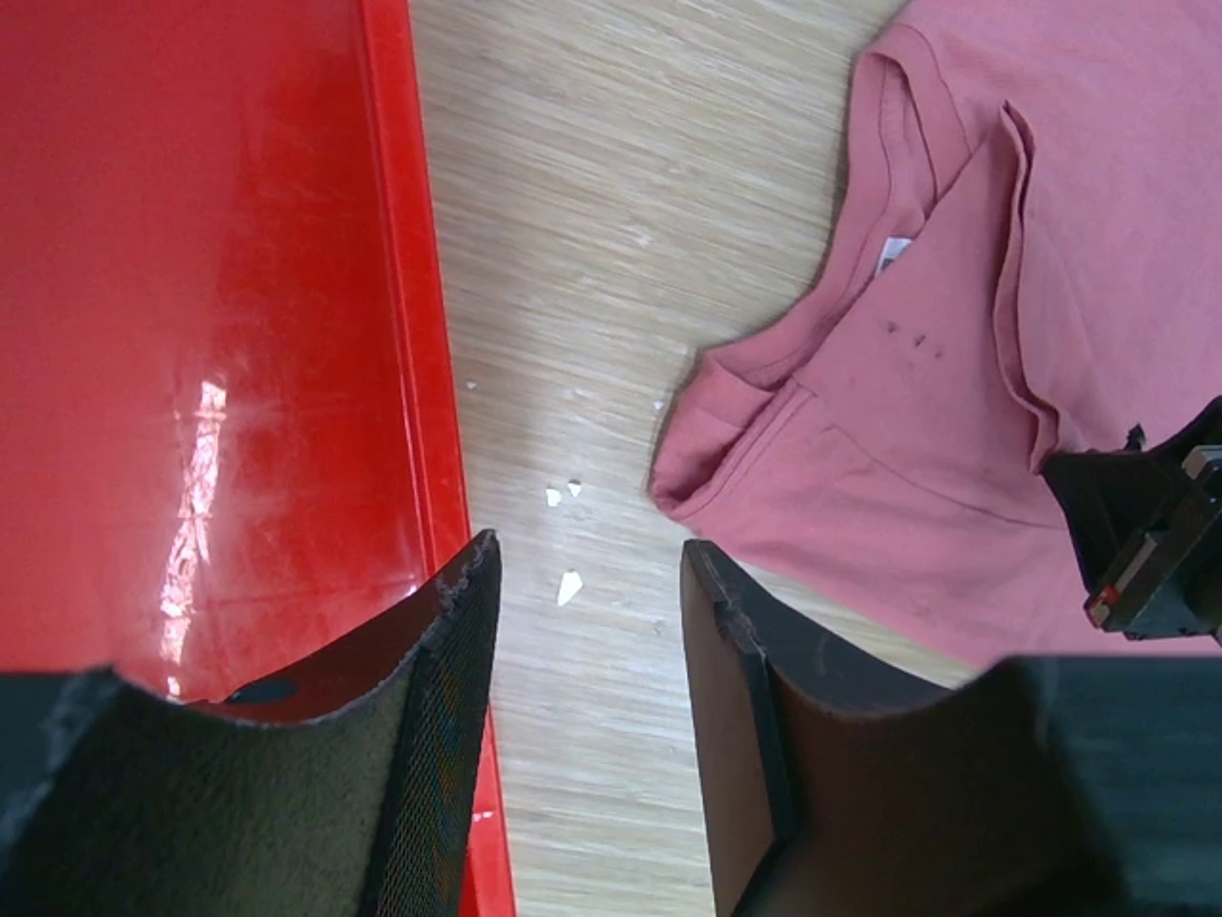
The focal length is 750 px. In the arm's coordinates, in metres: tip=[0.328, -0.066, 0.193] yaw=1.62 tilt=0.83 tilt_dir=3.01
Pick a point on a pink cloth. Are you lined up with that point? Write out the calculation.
Pink cloth: at (860, 447)
Going straight down, the gripper lands at: (518, 477)
Gap right in the picture ≈ 0.156 m
Gap up in the picture ≈ 0.012 m
Picture right, in the arm's axes = (cos(yaw), sin(yaw)) = (cos(1.62), sin(1.62)) = (-0.049, 0.999)
Picture up, in the arm's axes = (-sin(yaw), cos(yaw)) = (-0.999, -0.049)
Move = gap right × picture right + gap up × picture up = 0.156 × (-0.049, 0.999) + 0.012 × (-0.999, -0.049) = (-0.020, 0.155) m
Target = tip + move = (0.328, -0.066) + (-0.020, 0.155) = (0.308, 0.089) m
Length of the move = √((-0.020)² + 0.155²) = 0.156 m
Lined up (within 0.02 m)? 0.156 ≥ 0.02, so no
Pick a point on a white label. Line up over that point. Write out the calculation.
White label: at (892, 247)
Going straight down, the gripper lands at: (518, 477)
Gap right in the picture ≈ 0.172 m
Gap up in the picture ≈ 0.105 m
Picture right, in the arm's axes = (cos(yaw), sin(yaw)) = (cos(1.62), sin(1.62)) = (-0.049, 0.999)
Picture up, in the arm's axes = (-sin(yaw), cos(yaw)) = (-0.999, -0.049)
Move = gap right × picture right + gap up × picture up = 0.172 × (-0.049, 0.999) + 0.105 × (-0.999, -0.049) = (-0.113, 0.167) m
Target = tip + move = (0.328, -0.066) + (-0.113, 0.167) = (0.215, 0.101) m
Length of the move = √((-0.113)² + 0.167²) = 0.202 m
Lined up to begin with (within 0.02 m)? 0.202 ≥ 0.02, so no
